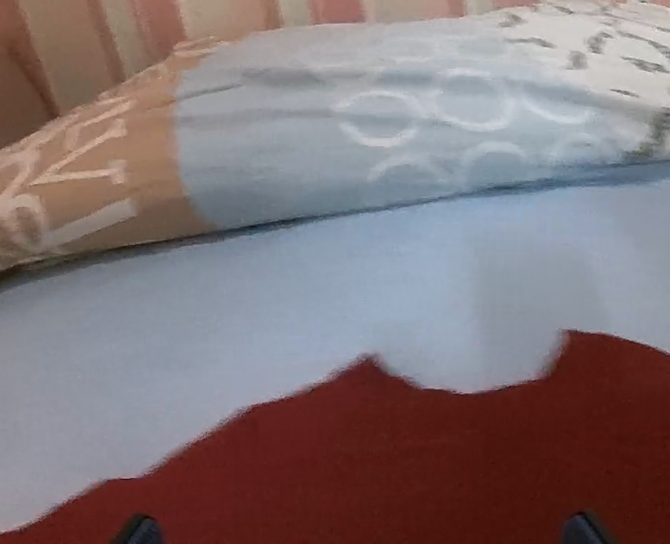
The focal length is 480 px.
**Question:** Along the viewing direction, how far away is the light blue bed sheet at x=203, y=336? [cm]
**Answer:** 41.9

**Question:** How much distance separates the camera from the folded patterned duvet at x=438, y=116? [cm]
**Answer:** 49.8

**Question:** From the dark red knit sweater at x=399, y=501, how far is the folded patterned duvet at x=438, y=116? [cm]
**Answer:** 40.0

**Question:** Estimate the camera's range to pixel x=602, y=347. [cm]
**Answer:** 28.3

